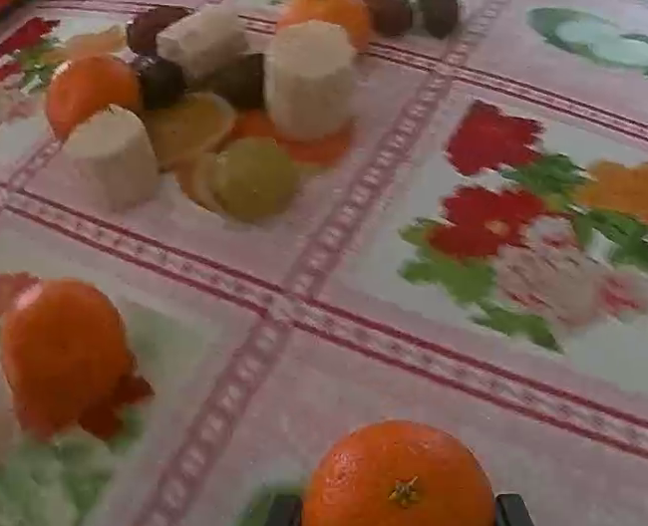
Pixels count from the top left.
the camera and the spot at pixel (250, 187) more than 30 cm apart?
No.
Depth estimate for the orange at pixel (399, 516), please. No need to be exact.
Approx. 9 cm.
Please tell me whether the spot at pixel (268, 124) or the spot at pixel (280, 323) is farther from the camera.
The spot at pixel (268, 124).
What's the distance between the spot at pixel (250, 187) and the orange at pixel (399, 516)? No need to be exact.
Approx. 11 cm.
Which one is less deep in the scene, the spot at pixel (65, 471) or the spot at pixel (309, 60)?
The spot at pixel (65, 471).
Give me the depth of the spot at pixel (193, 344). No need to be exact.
Approx. 16 cm.
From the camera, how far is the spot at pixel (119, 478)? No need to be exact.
Approx. 14 cm.
